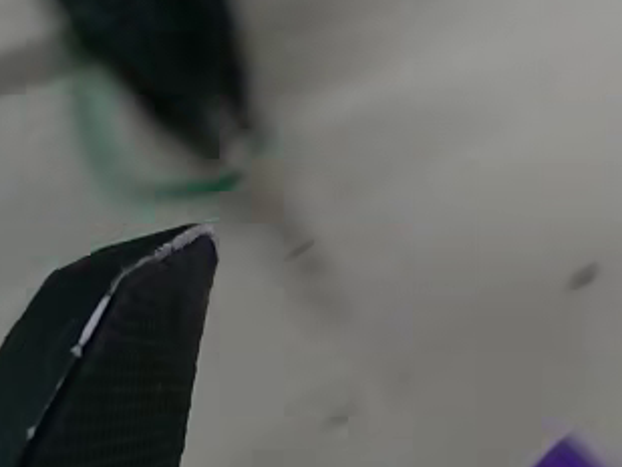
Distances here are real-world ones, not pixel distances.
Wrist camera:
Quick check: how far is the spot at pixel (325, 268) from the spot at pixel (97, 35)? I get 0.069 m.
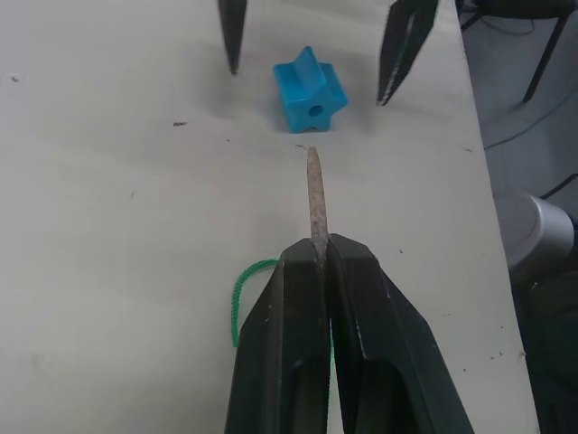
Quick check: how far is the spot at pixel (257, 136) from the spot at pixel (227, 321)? I get 0.094 m.
